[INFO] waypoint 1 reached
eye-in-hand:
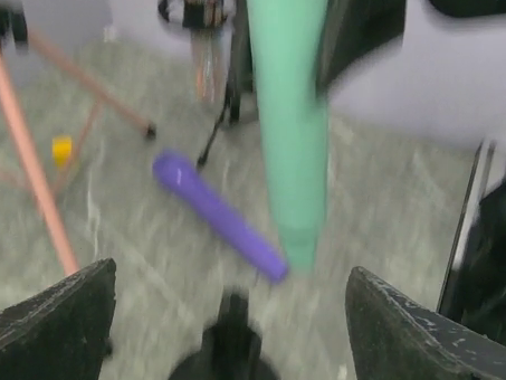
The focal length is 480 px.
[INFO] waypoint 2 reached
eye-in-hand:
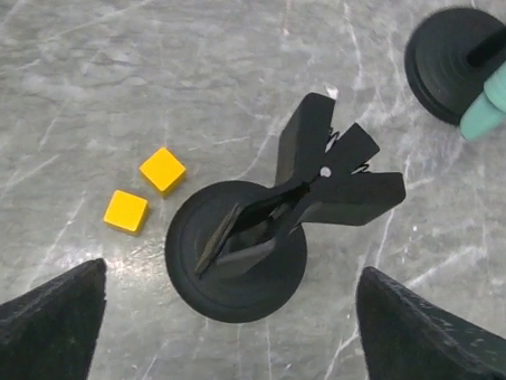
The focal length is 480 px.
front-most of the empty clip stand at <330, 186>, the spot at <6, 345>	The spot at <6, 345>.
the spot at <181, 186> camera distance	0.384 m.
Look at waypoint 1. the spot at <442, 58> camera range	0.714 m.
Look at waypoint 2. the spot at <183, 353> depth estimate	0.354 m.
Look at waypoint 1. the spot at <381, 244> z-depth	0.614 m.
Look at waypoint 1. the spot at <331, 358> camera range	0.499 m.
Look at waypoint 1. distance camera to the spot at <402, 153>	0.748 m.
